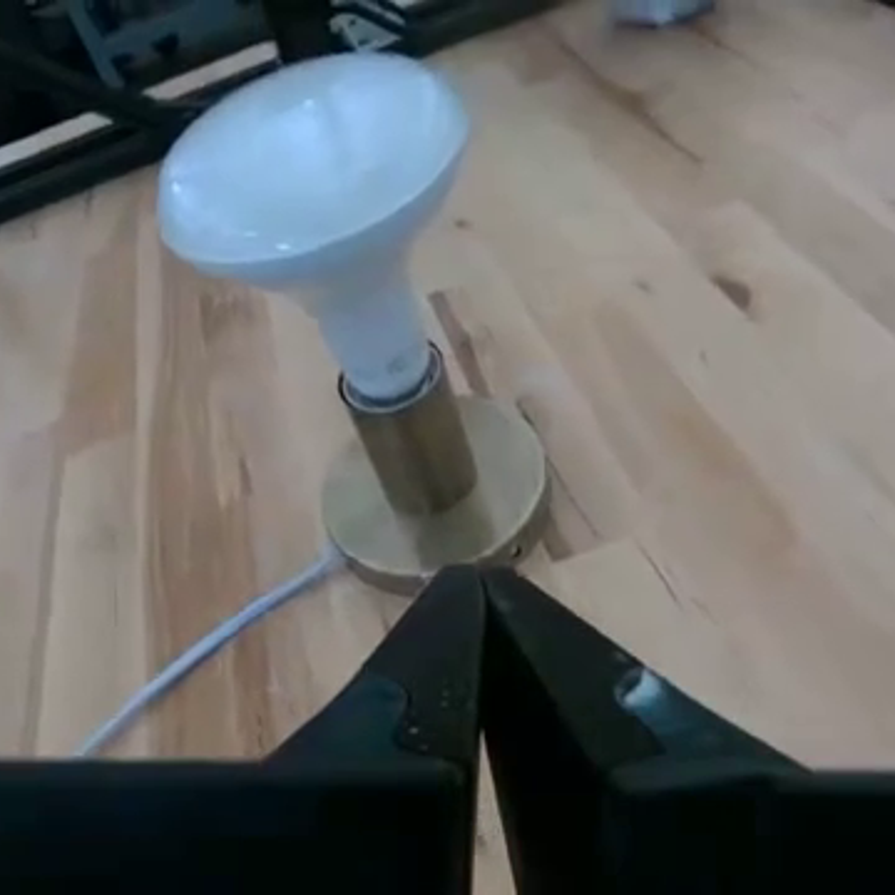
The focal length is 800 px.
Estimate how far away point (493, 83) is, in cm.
55.4
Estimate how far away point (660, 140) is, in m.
0.45
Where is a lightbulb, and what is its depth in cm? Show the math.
Position in the image: (307, 172)
Opposite edges: (160, 190), (412, 233)
Span in pixels = √((412 - 160)² + (233 - 190)²) = 256 px
True span ≈ 6.8 cm
Depth = focal length · true span / span in pixels = 800 · 6.8 / 256 = 21.2 cm
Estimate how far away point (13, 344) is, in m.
0.50
